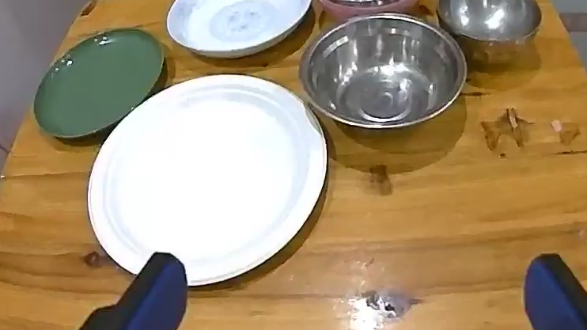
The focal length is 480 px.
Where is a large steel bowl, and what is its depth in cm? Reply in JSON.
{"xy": [382, 70], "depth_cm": 49.2}
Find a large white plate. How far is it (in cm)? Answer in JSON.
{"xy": [208, 176], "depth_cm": 43.1}
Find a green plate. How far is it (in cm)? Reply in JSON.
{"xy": [99, 81], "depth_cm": 51.8}
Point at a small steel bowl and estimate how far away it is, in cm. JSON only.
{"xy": [489, 14], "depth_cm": 50.3}
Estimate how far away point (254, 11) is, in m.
0.580
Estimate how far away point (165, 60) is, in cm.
54.3
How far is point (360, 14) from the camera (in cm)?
49.1
